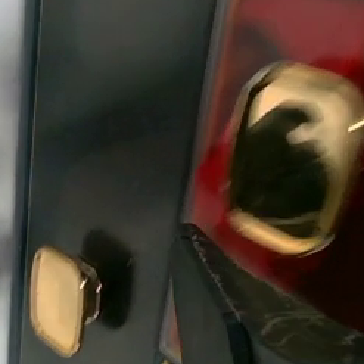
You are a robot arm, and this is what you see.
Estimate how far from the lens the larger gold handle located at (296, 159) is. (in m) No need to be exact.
Approximately 0.13 m.
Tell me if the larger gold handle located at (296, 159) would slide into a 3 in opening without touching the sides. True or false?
True.
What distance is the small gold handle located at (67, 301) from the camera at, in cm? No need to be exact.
Depth: 20 cm.
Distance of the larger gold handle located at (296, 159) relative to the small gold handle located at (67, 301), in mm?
104 mm
